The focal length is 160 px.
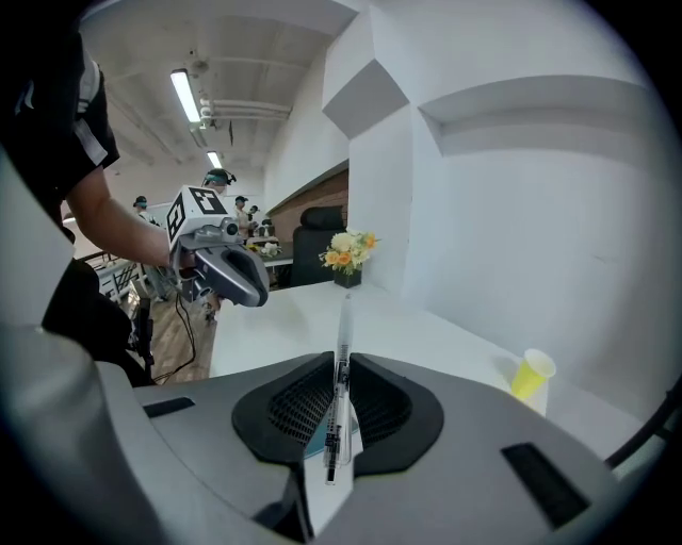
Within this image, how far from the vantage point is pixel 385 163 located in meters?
0.544

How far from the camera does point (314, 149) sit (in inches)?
46.58

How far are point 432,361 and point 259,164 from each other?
5.692 metres

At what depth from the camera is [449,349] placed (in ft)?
1.050

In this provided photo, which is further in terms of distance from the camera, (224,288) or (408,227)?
(408,227)

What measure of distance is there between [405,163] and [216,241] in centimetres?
58.7

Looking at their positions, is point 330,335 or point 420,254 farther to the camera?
point 420,254

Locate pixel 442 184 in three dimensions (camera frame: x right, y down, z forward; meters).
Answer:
(0.393, -0.352, 0.529)

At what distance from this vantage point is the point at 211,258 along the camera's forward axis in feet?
0.542

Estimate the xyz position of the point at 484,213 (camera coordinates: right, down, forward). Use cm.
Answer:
(48.4, -20.6, 42.7)

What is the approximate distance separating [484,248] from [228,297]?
0.697 m

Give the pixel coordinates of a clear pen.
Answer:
(343,331)

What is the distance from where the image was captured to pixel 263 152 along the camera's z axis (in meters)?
3.310

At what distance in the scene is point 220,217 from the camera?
18.7 cm

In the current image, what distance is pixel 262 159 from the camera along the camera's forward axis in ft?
11.922

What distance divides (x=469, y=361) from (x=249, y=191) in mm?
5727

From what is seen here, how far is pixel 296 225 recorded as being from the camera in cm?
230.1

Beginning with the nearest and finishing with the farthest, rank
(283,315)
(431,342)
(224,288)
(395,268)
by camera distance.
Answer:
(224,288), (431,342), (283,315), (395,268)
